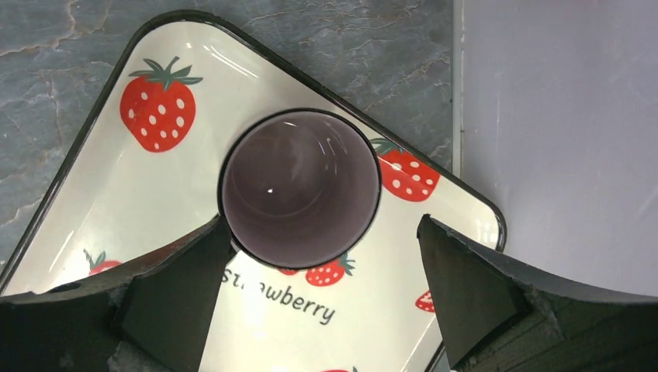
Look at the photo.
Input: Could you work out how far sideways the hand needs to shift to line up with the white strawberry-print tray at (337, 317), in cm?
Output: Maybe 1.0 centimeters right.
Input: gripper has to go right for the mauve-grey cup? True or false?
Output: False
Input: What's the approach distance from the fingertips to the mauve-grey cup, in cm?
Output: Still 7.7 centimeters.
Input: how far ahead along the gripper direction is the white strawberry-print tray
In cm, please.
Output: That'd be 1.8 centimeters.
